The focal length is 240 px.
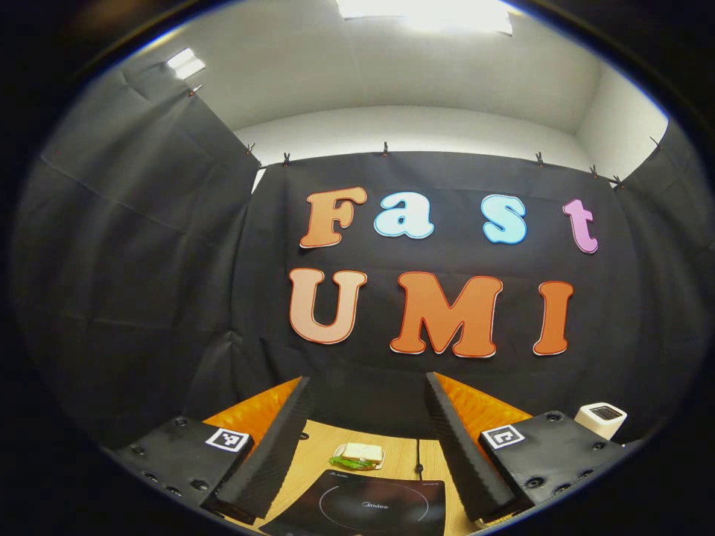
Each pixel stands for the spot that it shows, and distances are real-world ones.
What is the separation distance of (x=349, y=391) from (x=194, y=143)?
50.79 inches

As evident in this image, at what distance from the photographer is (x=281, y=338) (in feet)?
3.002

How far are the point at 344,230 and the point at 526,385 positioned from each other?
980 millimetres

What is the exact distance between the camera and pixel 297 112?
2.171 meters

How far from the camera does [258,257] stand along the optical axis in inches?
40.08

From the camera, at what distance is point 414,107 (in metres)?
1.882

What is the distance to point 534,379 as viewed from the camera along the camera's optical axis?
22.34 inches

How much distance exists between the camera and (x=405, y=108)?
1.902 meters

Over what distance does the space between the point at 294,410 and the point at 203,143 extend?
1.153m

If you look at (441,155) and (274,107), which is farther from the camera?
(274,107)

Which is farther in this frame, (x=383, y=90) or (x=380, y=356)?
(x=383, y=90)

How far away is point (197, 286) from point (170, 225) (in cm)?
28.6

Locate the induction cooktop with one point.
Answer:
(362,506)

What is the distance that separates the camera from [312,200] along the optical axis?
1.066m

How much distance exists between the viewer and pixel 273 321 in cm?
94.5

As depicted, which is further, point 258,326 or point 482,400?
point 258,326

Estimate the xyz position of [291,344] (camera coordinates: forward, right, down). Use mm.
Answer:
(894, -268, 350)

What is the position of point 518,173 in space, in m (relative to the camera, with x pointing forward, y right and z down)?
(0.812, 0.722, -0.488)
